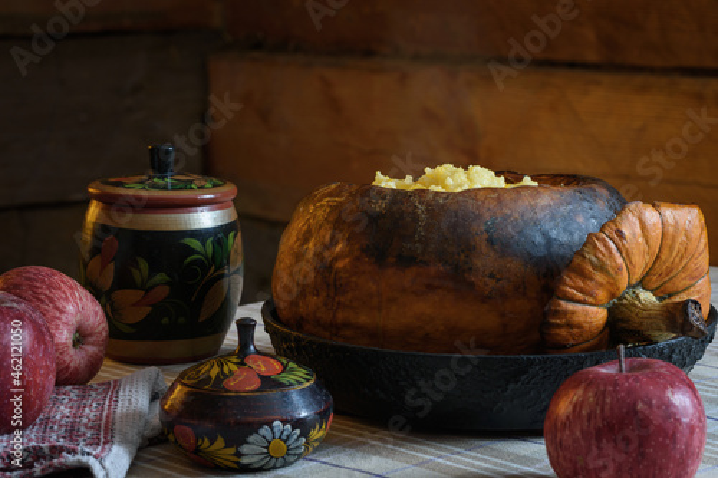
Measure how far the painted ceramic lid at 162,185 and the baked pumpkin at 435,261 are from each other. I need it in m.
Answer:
Just about 0.297 metres.
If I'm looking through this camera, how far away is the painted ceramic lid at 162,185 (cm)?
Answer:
Roughly 126.8 centimetres.
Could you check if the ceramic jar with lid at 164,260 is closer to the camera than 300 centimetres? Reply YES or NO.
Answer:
YES.
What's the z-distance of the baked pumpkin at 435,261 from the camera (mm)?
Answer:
1079 millimetres from the camera.
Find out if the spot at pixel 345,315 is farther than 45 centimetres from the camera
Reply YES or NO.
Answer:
YES.
